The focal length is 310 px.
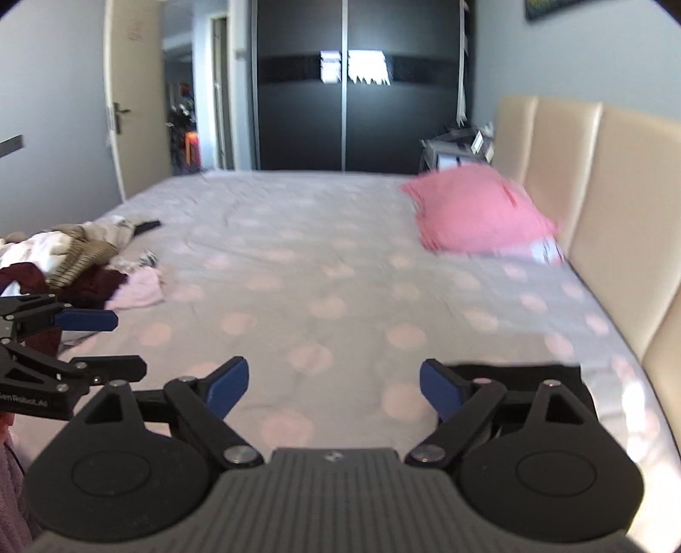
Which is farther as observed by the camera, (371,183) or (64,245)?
(371,183)

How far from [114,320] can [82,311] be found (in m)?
0.031

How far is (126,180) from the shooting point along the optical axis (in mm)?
1912

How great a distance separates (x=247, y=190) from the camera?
132.6 centimetres

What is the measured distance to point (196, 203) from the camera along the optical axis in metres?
1.204

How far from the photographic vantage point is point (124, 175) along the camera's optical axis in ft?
6.206

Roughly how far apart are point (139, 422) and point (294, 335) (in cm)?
51.5

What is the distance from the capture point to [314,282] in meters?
0.720

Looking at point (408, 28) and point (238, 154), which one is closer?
point (408, 28)

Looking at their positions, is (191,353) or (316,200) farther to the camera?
(316,200)

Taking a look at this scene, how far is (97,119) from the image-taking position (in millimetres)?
1512

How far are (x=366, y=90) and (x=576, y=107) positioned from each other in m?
1.738

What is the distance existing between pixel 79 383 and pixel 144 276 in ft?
2.070

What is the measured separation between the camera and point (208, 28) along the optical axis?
252.5 cm

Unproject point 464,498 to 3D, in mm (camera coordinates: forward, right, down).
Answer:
(45, 23, 39)

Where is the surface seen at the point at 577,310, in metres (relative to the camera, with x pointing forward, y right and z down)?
(0.611, 0.591, 0.060)

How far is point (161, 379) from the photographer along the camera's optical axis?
464 millimetres

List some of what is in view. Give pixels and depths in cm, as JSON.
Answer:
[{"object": "dark wardrobe", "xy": [358, 94], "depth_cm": 206.3}, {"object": "open door", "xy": [124, 106], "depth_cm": 167.9}, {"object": "bed sheet", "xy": [341, 272], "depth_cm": 75.5}, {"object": "black garment", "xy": [515, 374], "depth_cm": 38.3}]
